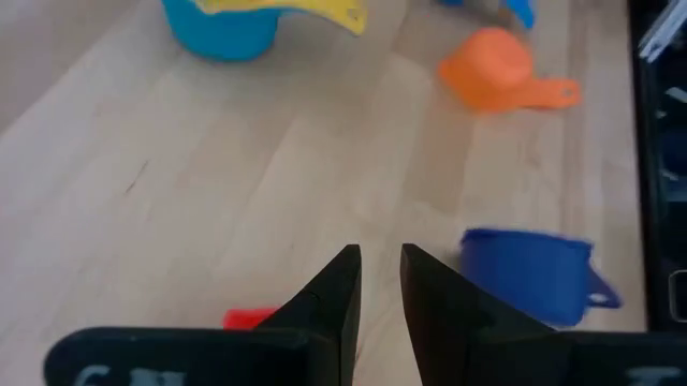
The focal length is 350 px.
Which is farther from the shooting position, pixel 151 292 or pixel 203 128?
pixel 203 128

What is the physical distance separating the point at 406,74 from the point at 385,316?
0.676ft

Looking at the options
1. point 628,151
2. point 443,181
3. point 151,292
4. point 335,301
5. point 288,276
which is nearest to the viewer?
point 335,301

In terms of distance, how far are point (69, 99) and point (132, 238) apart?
99mm

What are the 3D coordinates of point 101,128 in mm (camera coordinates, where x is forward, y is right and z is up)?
(211, -150, 42)

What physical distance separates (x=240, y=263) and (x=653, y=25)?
1.949ft

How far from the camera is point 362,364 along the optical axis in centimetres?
20.8

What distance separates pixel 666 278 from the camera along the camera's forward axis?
0.954ft

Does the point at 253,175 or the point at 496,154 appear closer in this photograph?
the point at 253,175

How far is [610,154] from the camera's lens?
1.175 feet

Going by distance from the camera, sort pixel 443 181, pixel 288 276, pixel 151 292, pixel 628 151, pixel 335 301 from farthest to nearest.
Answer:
pixel 628 151, pixel 443 181, pixel 288 276, pixel 151 292, pixel 335 301

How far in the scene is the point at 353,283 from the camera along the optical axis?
7.8 cm

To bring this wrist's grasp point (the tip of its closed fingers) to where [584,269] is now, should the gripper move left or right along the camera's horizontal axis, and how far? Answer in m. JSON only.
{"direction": "right", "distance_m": 0.128}

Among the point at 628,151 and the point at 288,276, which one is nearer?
the point at 288,276

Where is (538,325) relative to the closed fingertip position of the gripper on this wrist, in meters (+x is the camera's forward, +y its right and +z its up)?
(-0.050, 0.023, -0.003)

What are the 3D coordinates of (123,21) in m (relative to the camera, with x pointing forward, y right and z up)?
(0.241, -0.156, 0.123)

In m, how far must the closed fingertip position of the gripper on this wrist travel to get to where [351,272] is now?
0.028

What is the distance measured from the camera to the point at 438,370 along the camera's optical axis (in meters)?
0.073

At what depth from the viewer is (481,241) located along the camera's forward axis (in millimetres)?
207

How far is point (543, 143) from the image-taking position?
0.333m

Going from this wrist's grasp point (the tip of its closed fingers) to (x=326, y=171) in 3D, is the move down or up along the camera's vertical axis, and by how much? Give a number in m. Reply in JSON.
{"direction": "up", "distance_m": 0.038}

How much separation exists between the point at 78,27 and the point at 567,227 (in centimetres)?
40.5

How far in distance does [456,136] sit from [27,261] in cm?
29.9

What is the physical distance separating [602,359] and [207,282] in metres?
0.196

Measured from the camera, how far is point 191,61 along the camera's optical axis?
24.7 cm

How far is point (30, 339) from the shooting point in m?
0.164

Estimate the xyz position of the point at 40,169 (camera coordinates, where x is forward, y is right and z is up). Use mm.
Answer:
(192, -171, 15)
